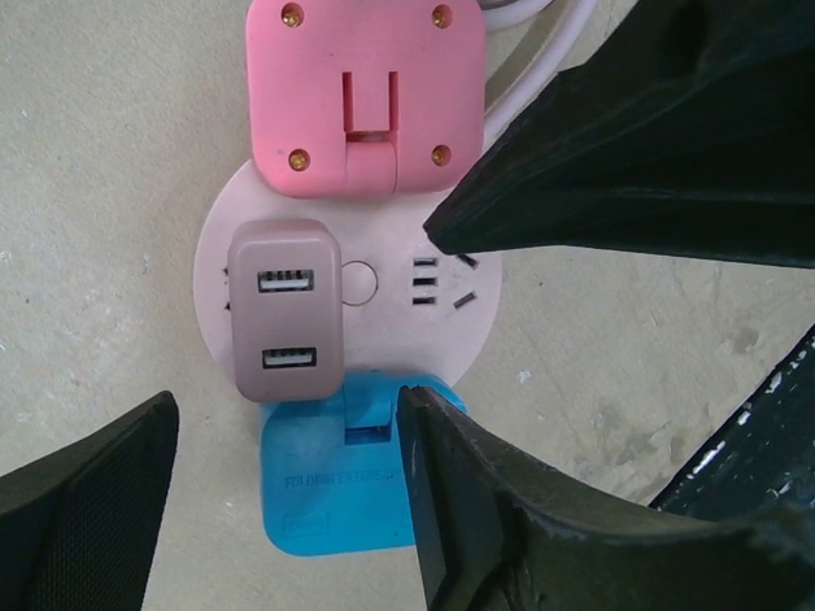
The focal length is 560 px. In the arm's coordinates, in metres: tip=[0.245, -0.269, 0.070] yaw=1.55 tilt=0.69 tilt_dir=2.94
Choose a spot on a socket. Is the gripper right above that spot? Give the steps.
Socket: at (377, 279)
Where the gripper would land: (279, 345)
Error right in the picture ≈ 0.028 m
Error up in the picture ≈ 0.028 m
Picture right, in the arm's axes = (cos(yaw), sin(yaw)) = (cos(1.55), sin(1.55)) = (0.021, 1.000)
Picture up, in the arm's axes = (-sin(yaw), cos(yaw)) = (-1.000, 0.021)
Move = error right × picture right + error up × picture up = 0.028 × (0.021, 1.000) + 0.028 × (-1.000, 0.021) = (-0.027, 0.029) m
Target = tip + move = (0.245, -0.269) + (-0.027, 0.029) = (0.218, -0.240) m
Distance to move = √((-0.027)² + 0.029²) = 0.040 m
Lined up (within 0.02 m)? 0.040 ≥ 0.02, so no
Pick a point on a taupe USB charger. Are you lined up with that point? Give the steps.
Taupe USB charger: at (286, 310)
Where the gripper would land: (279, 345)
Error right in the picture ≈ -0.005 m
Error up in the picture ≈ 0.027 m
Picture right, in the arm's axes = (cos(yaw), sin(yaw)) = (cos(1.55), sin(1.55)) = (0.021, 1.000)
Picture up, in the arm's axes = (-sin(yaw), cos(yaw)) = (-1.000, 0.021)
Move = error right × picture right + error up × picture up = -0.005 × (0.021, 1.000) + 0.027 × (-1.000, 0.021) = (-0.027, -0.004) m
Target = tip + move = (0.245, -0.269) + (-0.027, -0.004) = (0.218, -0.273) m
Distance to move = √((-0.027)² + (-0.004)²) = 0.027 m
Lined up (within 0.02 m)? 0.027 ≥ 0.02, so no
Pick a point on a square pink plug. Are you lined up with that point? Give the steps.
Square pink plug: at (365, 92)
Where the gripper would land: (279, 345)
Error right in the picture ≈ 0.018 m
Error up in the picture ≈ 0.079 m
Picture right, in the arm's axes = (cos(yaw), sin(yaw)) = (cos(1.55), sin(1.55)) = (0.021, 1.000)
Picture up, in the arm's axes = (-sin(yaw), cos(yaw)) = (-1.000, 0.021)
Move = error right × picture right + error up × picture up = 0.018 × (0.021, 1.000) + 0.079 × (-1.000, 0.021) = (-0.079, 0.020) m
Target = tip + move = (0.245, -0.269) + (-0.079, 0.020) = (0.166, -0.249) m
Distance to move = √((-0.079)² + 0.020²) = 0.081 m
Lined up (within 0.02 m)? 0.081 ≥ 0.02, so no
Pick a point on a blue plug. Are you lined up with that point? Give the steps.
Blue plug: at (340, 487)
Where the gripper would land: (279, 345)
Error right in the picture ≈ 0.015 m
Error up in the picture ≈ -0.034 m
Picture right, in the arm's axes = (cos(yaw), sin(yaw)) = (cos(1.55), sin(1.55)) = (0.021, 1.000)
Picture up, in the arm's axes = (-sin(yaw), cos(yaw)) = (-1.000, 0.021)
Move = error right × picture right + error up × picture up = 0.015 × (0.021, 1.000) + (-0.034) × (-1.000, 0.021) = (0.034, 0.014) m
Target = tip + move = (0.245, -0.269) + (0.034, 0.014) = (0.279, -0.255) m
Distance to move = √(0.034² + 0.014²) = 0.037 m
Lined up (within 0.02 m)? 0.037 ≥ 0.02, so no
